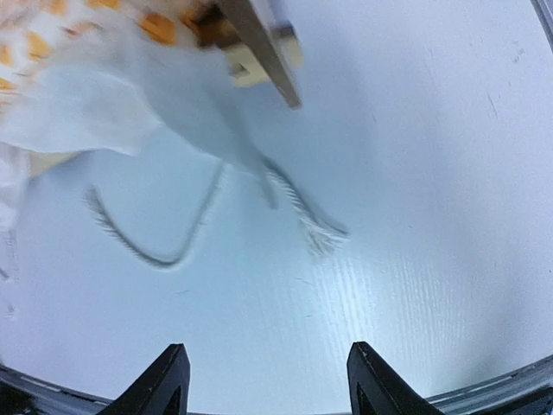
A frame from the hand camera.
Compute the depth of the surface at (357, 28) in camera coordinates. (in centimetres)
~19.6 centimeters
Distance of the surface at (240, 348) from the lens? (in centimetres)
~24.7 centimeters
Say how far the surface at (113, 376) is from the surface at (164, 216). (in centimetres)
~23.0 centimeters
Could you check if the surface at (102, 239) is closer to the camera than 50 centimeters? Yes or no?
Yes
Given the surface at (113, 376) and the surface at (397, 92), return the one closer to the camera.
The surface at (397, 92)
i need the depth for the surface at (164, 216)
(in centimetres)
~24.8 centimeters
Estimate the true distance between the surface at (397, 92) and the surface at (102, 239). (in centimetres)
~30.0 centimeters
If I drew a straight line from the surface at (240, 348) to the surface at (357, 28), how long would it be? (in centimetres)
~28.7 centimeters
